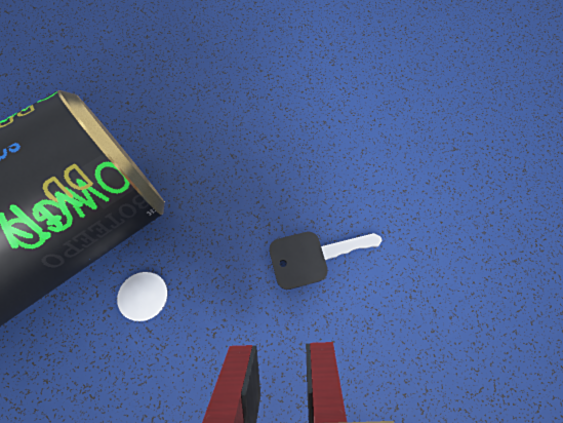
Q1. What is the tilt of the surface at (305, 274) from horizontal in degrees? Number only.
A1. 0

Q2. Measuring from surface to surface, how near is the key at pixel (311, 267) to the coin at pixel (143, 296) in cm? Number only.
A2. 6

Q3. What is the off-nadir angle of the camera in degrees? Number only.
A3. 21

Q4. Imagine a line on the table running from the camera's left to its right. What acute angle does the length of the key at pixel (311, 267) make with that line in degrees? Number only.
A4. 14

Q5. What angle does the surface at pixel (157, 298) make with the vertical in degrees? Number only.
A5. 90

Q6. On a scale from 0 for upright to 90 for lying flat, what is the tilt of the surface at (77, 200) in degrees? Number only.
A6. 42

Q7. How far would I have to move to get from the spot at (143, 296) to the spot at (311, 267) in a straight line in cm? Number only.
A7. 9

